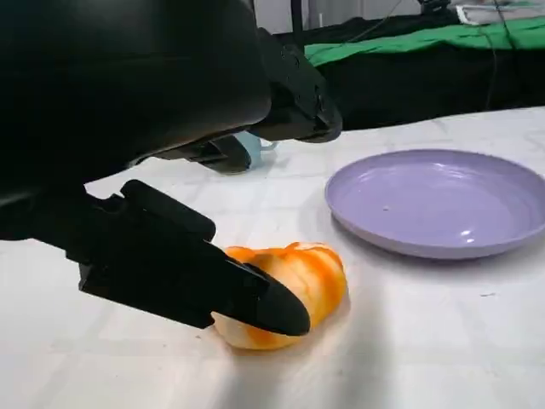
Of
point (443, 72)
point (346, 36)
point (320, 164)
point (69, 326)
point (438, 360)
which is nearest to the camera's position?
point (438, 360)

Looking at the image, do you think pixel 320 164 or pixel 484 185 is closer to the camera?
pixel 484 185

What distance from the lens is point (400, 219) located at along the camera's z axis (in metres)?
0.32

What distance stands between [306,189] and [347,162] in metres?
0.09

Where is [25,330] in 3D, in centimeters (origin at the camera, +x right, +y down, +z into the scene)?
(-20.0, 10.0, 26.4)

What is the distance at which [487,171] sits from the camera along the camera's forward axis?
13.58 inches

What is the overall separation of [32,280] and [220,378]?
237 mm

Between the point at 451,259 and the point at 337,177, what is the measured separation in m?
0.14

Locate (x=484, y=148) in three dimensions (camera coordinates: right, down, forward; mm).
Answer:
(274, -76, 441)

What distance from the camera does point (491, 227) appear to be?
11.34 inches

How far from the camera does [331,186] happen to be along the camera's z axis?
1.145 ft

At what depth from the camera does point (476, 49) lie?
2.383 ft

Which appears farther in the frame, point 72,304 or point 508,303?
point 72,304

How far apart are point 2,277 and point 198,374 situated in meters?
0.26

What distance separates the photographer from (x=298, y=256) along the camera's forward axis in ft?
0.72

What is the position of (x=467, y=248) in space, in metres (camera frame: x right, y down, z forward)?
(0.135, 0.031, 0.237)

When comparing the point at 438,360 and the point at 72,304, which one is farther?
the point at 72,304

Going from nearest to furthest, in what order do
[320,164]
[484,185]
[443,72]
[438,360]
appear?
[438,360]
[484,185]
[320,164]
[443,72]

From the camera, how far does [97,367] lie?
223 mm

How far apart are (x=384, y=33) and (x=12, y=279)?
1.05 m

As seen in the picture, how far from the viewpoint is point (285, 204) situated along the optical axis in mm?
384

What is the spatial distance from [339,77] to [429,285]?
0.68 meters

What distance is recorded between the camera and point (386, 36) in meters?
0.97
